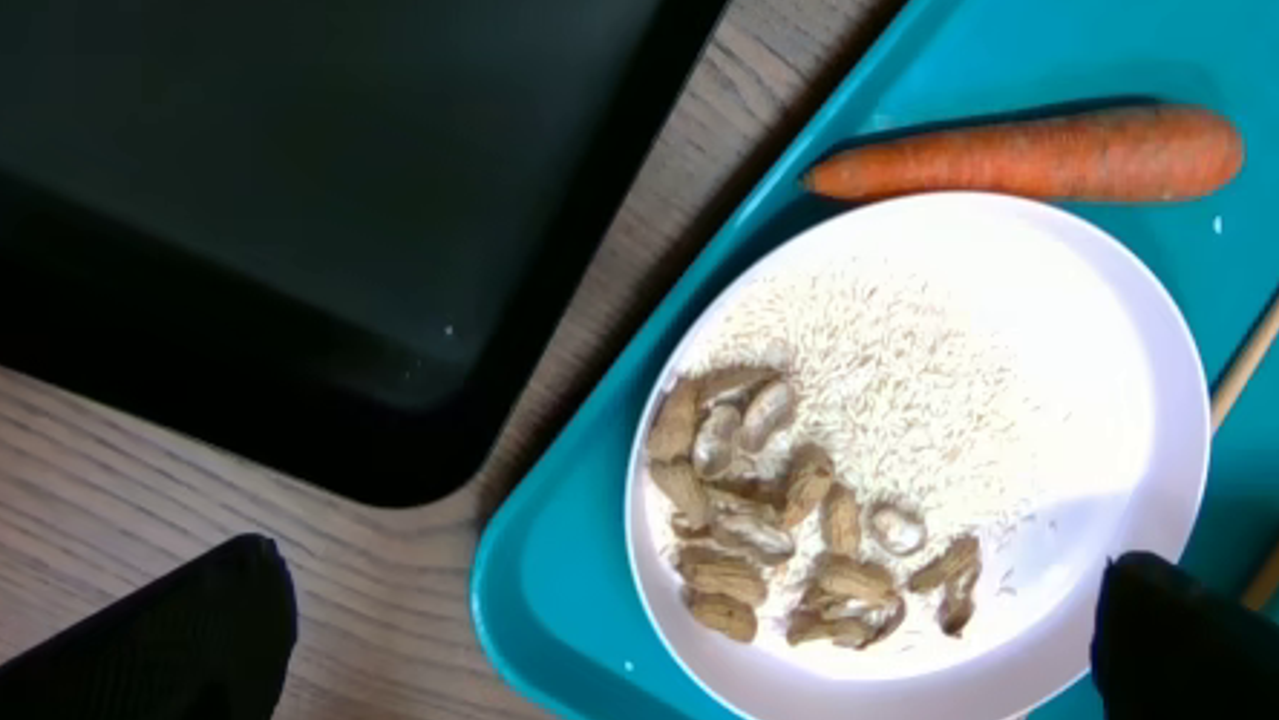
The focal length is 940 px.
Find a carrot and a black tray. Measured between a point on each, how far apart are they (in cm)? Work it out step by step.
Carrot: at (1133, 154), depth ~ 26.9 cm
Black tray: at (249, 4), depth ~ 23.9 cm
Difference in the image plane ~ 24.4 cm
Depth difference = 26.9 - 23.9 = 3.0 cm
Straight-line distance = sqrt(difference in the image plane**2 + depth difference**2) = sqrt(24.4**2 + 3.0**2) = 24.6 cm
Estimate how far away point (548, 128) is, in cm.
25.9
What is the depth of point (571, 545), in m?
0.292
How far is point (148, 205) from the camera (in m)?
0.247
